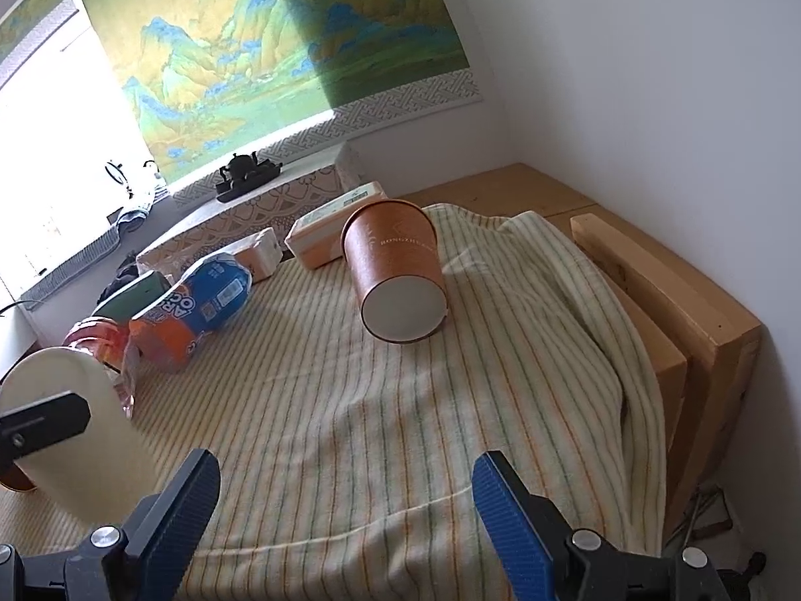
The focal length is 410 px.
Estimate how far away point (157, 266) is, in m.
1.202
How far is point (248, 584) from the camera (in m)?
0.155
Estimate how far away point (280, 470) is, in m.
0.211
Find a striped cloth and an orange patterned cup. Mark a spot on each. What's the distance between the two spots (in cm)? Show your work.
Striped cloth: pixel (344, 537), depth ~ 16.1 cm
Orange patterned cup: pixel (388, 240), depth ~ 24.8 cm
Gap across the image ~ 14.9 cm
Depth gap = 24.8 - 16.1 = 8.7 cm
Total distance = sqrt(gap across the image**2 + depth gap**2) = sqrt(14.9**2 + 8.7**2) = 17.3 cm
